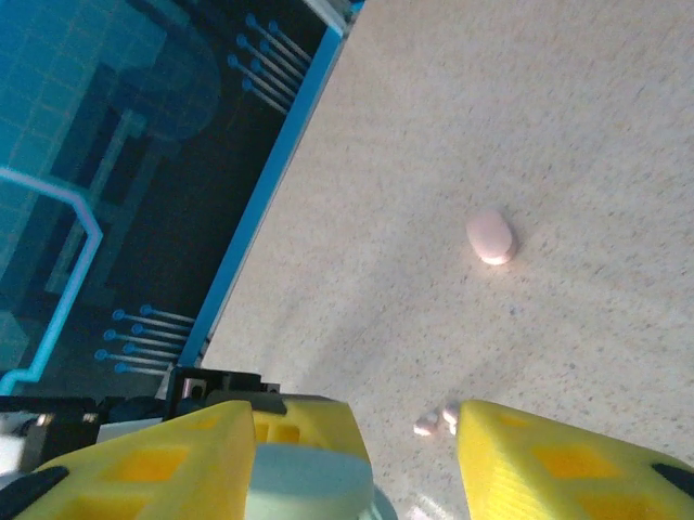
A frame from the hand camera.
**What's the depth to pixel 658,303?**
34.2 centimeters.

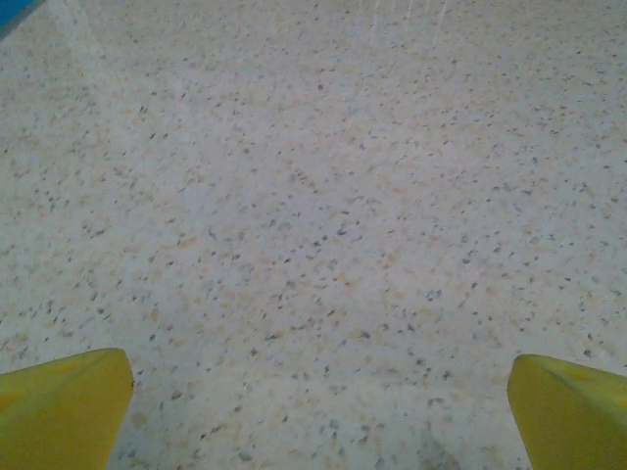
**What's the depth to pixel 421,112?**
21.9 centimeters.

